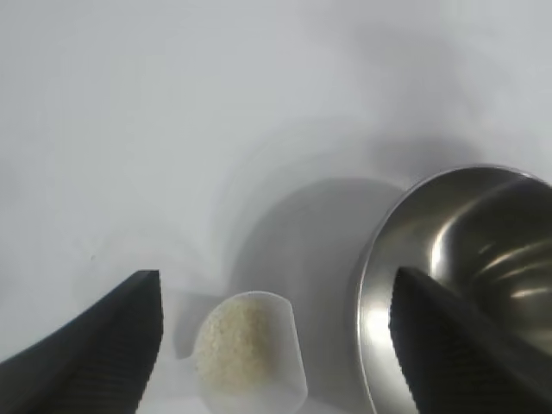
How far back from the lens is pixel <312, 65> in mm?
About 406 millimeters.
How far back from the lens is pixel <279, 292> in mm?
About 349 millimeters.
How far back from the lens is pixel <480, 195> in mm?
About 355 millimeters.
How far back from the lens is pixel <151, 142> in mm?
About 350 millimeters.
